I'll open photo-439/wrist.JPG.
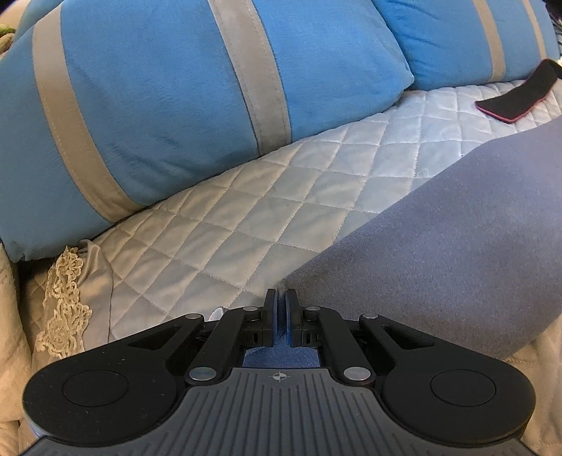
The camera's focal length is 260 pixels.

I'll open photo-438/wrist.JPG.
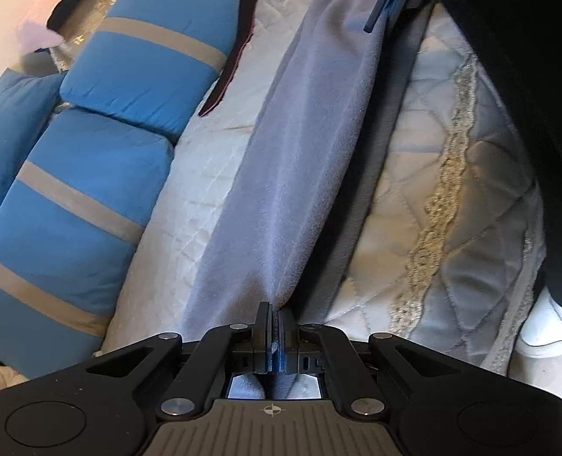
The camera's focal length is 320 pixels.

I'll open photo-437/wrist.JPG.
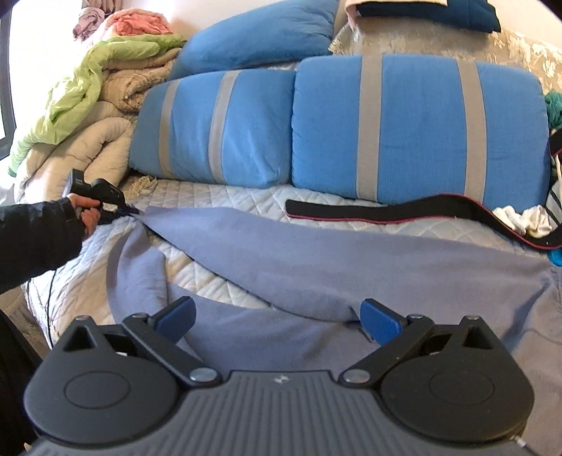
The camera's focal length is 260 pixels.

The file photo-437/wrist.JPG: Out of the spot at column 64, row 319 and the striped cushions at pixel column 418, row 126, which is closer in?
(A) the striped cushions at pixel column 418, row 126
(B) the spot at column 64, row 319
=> B
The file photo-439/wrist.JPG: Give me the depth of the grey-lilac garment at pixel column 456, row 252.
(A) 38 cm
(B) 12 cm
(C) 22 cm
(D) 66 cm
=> B
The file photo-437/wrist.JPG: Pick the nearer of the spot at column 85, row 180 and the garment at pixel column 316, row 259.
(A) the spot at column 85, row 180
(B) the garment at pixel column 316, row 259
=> B
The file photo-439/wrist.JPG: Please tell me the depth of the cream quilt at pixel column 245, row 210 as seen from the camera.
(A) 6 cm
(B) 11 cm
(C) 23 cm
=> C
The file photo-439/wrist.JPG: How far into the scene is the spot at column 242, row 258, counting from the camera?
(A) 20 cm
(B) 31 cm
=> A
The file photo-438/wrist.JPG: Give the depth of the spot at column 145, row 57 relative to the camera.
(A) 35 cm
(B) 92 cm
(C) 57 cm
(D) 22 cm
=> C
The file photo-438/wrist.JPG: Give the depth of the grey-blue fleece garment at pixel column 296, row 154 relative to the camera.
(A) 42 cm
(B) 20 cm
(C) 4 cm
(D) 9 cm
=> B
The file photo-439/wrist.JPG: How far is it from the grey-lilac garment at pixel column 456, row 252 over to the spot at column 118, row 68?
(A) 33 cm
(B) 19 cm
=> A
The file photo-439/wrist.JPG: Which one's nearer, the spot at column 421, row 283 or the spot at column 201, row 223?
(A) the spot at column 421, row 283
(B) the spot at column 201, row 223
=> A
